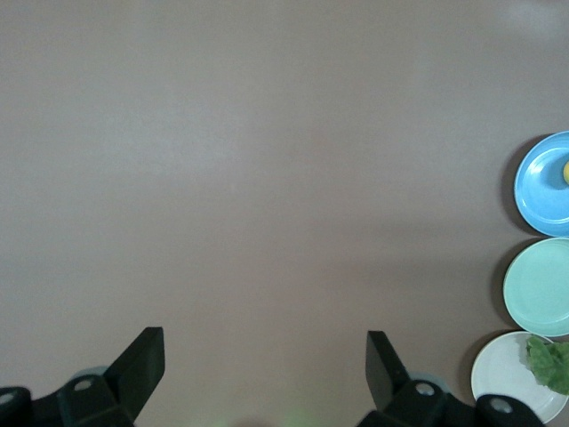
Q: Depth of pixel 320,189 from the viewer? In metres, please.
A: About 0.659 m from the camera.
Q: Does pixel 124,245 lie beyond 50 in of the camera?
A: No.
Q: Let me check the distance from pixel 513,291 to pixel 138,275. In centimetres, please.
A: Roughly 73.8 cm.
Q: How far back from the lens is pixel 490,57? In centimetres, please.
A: 62.8 cm or so.
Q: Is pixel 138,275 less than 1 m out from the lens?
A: Yes.
